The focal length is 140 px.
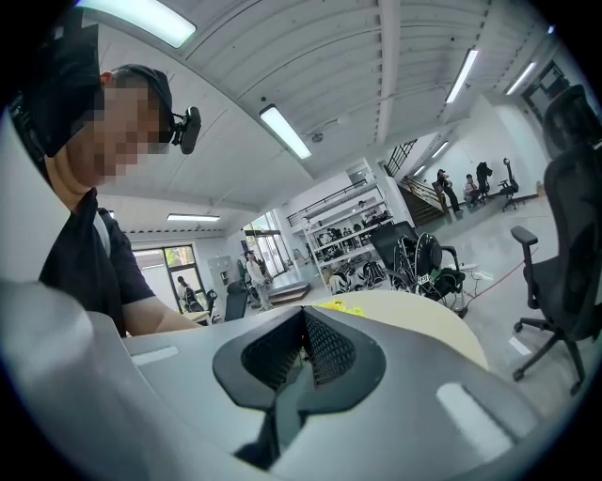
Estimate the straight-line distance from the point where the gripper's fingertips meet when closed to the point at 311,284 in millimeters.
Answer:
4005

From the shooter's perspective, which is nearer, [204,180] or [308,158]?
[204,180]

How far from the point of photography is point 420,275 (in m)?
0.848

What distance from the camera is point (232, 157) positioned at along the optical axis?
199.6 cm

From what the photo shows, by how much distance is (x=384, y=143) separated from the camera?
2.827 meters

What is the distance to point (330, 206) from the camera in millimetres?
3310

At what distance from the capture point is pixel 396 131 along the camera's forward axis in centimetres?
264.3

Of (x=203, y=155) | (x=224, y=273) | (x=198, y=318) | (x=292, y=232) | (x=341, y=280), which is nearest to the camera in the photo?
(x=198, y=318)

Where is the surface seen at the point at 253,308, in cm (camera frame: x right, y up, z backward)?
(-147.8, -214.9, -384.0)

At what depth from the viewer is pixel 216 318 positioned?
330.3cm

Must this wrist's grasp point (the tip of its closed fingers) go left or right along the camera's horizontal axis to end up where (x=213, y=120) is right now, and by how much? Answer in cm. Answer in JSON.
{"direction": "left", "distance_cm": 106.9}

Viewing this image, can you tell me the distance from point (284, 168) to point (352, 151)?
1753mm

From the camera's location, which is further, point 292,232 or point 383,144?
point 292,232

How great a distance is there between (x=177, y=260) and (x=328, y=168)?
505.2cm

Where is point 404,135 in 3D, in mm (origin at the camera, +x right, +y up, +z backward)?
(2550, 2535, -2653)

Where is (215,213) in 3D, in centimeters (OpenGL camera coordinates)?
(-243.8, 64.2, -358.3)

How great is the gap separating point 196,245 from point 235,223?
1.471m

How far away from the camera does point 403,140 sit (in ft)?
8.838

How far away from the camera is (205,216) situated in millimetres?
2758

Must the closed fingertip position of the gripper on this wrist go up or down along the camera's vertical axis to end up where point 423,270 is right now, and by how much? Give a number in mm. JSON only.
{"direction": "down", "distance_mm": 190}

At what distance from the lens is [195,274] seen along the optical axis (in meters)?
3.757

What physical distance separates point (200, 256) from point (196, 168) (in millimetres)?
3081

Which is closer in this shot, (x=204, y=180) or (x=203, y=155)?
(x=203, y=155)

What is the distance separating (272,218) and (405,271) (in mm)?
4960

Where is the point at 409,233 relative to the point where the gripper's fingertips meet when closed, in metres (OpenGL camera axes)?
(1.029, 0.084, -1.072)

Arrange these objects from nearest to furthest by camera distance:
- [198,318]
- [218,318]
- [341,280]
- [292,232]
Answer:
[198,318] → [341,280] → [218,318] → [292,232]

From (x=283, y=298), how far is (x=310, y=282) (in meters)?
0.879
